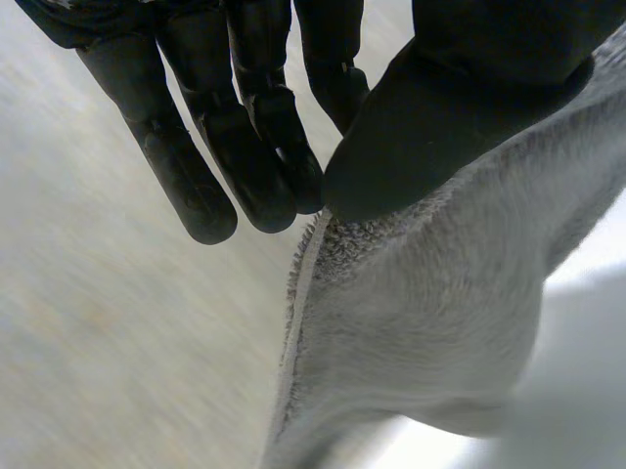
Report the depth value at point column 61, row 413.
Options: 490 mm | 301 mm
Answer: 490 mm
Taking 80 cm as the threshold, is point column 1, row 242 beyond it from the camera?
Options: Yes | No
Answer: No
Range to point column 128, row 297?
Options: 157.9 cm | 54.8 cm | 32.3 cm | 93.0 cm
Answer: 54.8 cm
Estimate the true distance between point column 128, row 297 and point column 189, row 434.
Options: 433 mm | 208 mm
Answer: 208 mm
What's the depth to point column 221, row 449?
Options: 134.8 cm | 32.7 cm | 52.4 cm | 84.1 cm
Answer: 52.4 cm
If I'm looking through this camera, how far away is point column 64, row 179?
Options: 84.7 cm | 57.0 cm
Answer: 57.0 cm
